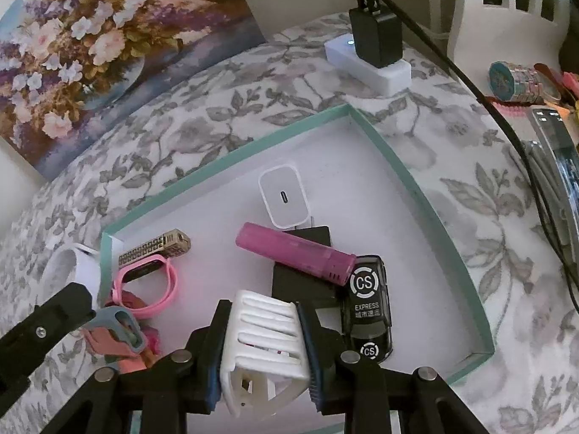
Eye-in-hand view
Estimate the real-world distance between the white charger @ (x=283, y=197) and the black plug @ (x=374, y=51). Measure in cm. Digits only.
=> 19.4
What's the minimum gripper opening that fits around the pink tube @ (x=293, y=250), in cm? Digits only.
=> 2.0
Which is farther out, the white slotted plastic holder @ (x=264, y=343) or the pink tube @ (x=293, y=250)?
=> pink tube
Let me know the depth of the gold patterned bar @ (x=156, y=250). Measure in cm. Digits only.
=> 22.4
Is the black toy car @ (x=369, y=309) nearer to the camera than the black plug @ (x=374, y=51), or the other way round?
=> black toy car
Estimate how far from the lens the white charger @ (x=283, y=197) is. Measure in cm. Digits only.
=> 17.0
